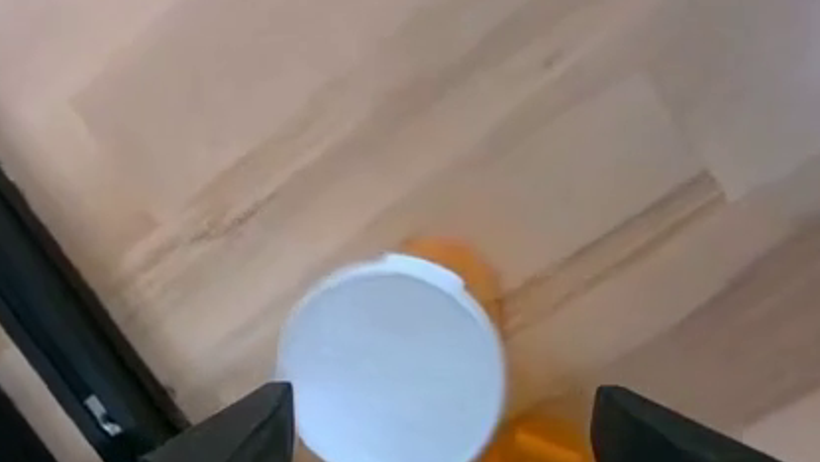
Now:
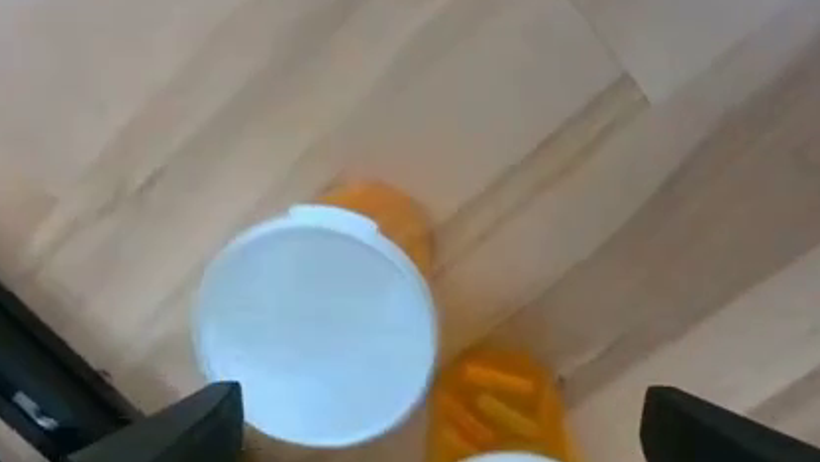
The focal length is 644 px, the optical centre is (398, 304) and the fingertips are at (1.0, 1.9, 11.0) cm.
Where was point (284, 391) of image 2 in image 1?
[349, 426]
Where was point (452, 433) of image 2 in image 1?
out of view
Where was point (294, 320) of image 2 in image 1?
[370, 359]
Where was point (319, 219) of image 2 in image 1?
[412, 268]
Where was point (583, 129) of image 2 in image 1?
[660, 217]
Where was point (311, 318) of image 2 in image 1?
[388, 360]
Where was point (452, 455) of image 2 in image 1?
out of view
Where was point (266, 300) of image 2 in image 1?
[347, 338]
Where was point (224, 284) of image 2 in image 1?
[315, 319]
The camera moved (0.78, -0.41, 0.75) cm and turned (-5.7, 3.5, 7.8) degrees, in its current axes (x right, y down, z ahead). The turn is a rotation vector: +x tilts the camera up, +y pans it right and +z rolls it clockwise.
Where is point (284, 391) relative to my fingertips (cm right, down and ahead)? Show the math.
Same point in image 1: (349, 426)
Lens distortion: small
With the camera's turn undone = (349, 426) rotated by (5.7, -3.5, -7.8) degrees = (323, 369)
Parallax in x = 323 - 284 = 39 px
Pixels from centre = 323 - 398 = -75 px
Depth = (focal length · move right - pixels from centre · move ahead) / parallax = (644 · 0.78 - (-75) · 0.75) / 39 = (502.32 - (-56.25)) / 39 = 558.57 / 39 = 14.3 cm
Right of the camera = (x - centre x) · depth / focal length = (284 - 398) · 14.3 / 644 = -2.5 cm
Down from the camera = (y - centre y) · depth / focal length = (391 - 304) · 14.3 / 644 = 1.9 cm
From the fingertips = (right, down, depth) - fingertips = (-2.5, 1.9, 14.3) - (1.0, 1.9, 11.0) = (-3.5, 0.0, 3.3) cm
Between the fingers? no
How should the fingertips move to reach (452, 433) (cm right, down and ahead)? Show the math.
Same point in image 1: out of view, so can't triangulate
Depth ≈ 19.2 cm
Right of the camera = (x - centre x) · depth / focal length = (452 - 398) · 19.2 / 644 = 1.6 cm
Down from the camera = (y - centre y) · depth / focal length = (433 - 304) · 19.2 / 644 = 3.8 cm
From the fingertips = (right, down, depth) - fingertips = (1.6, 3.8, 19.2) - (1.0, 1.9, 11.0) = (0.6, 1.9, 8.2) cm
Between the fingers? no
